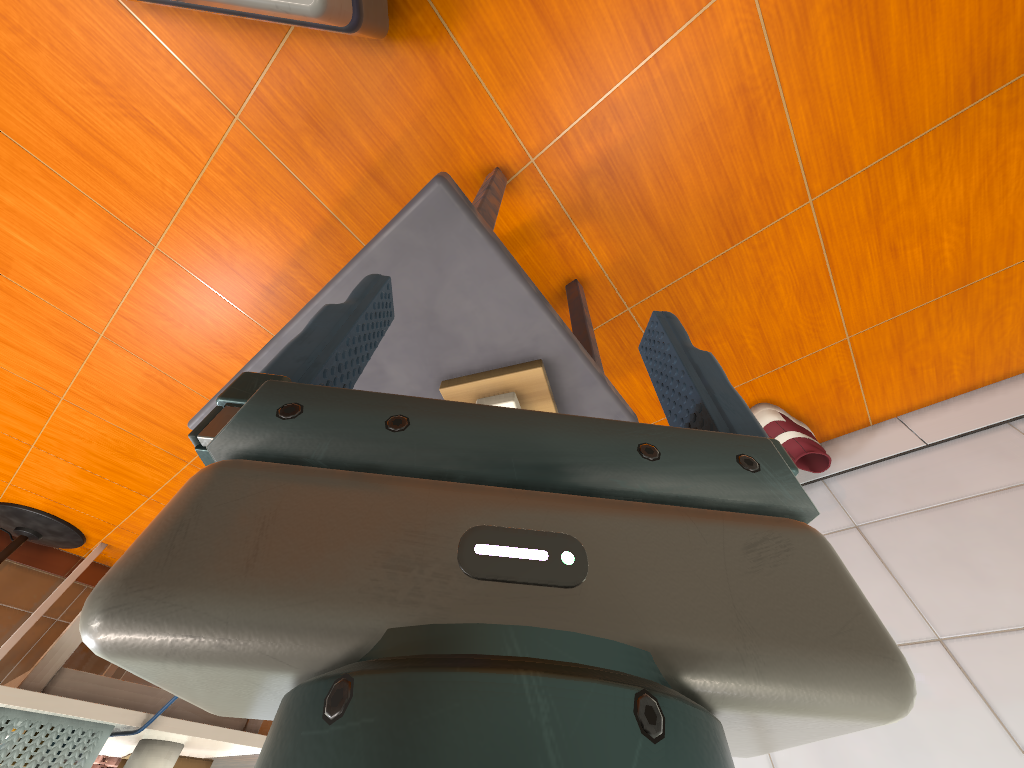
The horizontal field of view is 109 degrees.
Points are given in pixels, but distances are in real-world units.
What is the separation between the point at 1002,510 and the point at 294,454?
1390 mm

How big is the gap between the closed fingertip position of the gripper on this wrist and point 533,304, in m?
0.235

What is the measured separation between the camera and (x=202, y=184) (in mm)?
747

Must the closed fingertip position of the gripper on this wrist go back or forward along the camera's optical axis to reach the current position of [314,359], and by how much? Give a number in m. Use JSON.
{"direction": "back", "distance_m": 0.057}

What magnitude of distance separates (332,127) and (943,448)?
5.267ft

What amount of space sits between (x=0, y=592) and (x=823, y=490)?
10.878 feet

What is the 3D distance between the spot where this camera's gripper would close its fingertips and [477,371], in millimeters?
292

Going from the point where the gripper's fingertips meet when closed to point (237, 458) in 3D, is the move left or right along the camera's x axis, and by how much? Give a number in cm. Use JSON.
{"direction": "left", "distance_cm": 5.2}

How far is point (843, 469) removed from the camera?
3.433 feet

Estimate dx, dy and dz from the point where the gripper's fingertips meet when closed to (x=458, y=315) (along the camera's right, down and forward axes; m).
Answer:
(-0.062, -0.044, 0.241)

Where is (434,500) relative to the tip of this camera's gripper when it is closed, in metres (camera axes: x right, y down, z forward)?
(-0.016, 0.050, -0.102)

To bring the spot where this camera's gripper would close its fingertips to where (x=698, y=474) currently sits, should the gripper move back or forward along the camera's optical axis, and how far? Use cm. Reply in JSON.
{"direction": "back", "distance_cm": 9.0}

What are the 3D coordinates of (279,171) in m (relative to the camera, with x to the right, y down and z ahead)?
(-0.460, -0.420, 0.725)

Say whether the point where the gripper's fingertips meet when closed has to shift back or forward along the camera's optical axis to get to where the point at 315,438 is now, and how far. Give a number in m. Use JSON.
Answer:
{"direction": "back", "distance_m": 0.094}

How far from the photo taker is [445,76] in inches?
24.52

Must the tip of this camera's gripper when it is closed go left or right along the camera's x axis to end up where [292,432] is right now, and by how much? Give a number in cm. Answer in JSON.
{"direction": "left", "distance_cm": 4.4}

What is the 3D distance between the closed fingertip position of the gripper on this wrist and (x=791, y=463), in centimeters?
10.8

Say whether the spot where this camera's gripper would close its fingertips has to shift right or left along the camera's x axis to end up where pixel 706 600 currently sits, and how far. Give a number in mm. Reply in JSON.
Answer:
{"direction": "right", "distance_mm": 24}

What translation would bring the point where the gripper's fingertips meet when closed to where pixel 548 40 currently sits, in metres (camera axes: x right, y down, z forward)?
(0.055, -0.521, 0.428)

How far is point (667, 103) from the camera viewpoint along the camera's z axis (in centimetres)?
63.2
